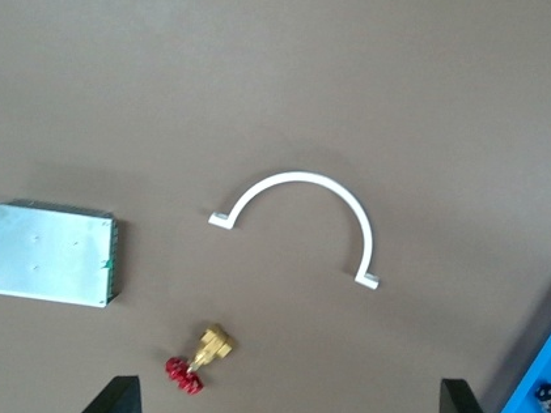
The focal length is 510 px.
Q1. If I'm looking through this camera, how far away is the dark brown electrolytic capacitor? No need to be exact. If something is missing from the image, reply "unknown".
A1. unknown

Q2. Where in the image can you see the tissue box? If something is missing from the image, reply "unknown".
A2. unknown

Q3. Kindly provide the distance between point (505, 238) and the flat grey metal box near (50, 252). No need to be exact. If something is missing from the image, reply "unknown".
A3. It comes to 20in.

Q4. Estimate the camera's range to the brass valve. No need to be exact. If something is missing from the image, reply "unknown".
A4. Estimated at 23in.

